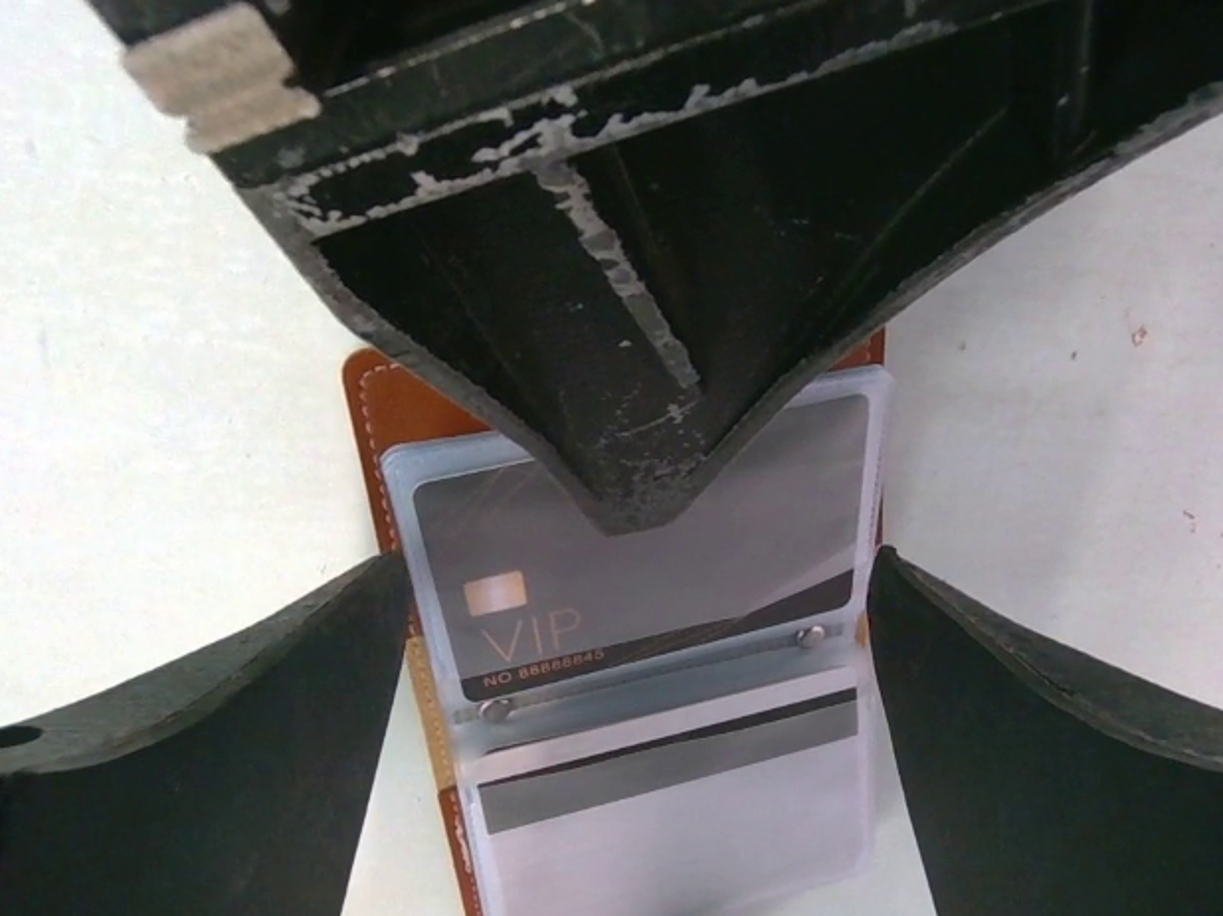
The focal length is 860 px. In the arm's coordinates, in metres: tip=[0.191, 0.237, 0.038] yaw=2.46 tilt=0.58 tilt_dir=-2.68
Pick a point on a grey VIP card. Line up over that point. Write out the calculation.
Grey VIP card: pixel (570, 602)
Going straight down, the gripper lands at: (599, 509)
Offset right in the image: about -0.008 m
Offset up in the image: about -0.012 m
Image right, in the arm's axes = (cos(yaw), sin(yaw)) = (cos(2.46), sin(2.46)) = (-0.777, 0.630)
Image up, in the arm's axes = (-sin(yaw), cos(yaw)) = (-0.630, -0.777)
Move = offset right * image right + offset up * image up = -0.008 * (-0.777, 0.630) + (-0.012) * (-0.630, -0.777) = (0.014, 0.004) m
New position = tip + move = (0.191, 0.237) + (0.014, 0.004) = (0.205, 0.241) m
Length of the move = sqrt(0.014^2 + 0.004^2) = 0.015 m
Lined up already (within 0.02 m)? 0.015 < 0.02, so yes
